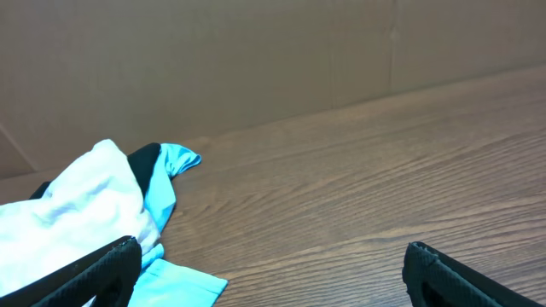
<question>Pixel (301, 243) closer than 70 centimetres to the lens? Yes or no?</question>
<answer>yes</answer>
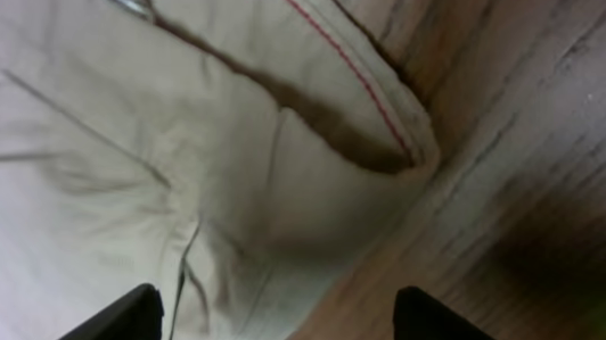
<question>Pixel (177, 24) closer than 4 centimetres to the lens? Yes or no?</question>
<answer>no</answer>
